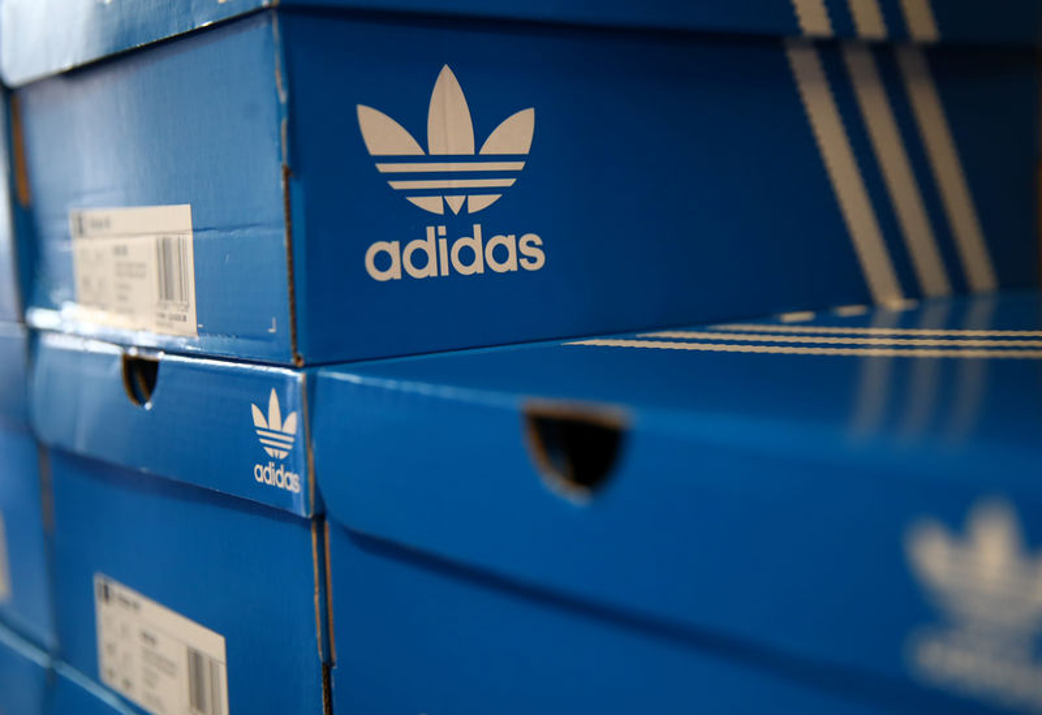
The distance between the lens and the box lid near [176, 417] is 91.5 centimeters.
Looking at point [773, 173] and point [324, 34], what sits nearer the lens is point [324, 34].
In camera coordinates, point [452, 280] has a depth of 88.4 centimeters.
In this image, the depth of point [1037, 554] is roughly 57.5 centimeters.
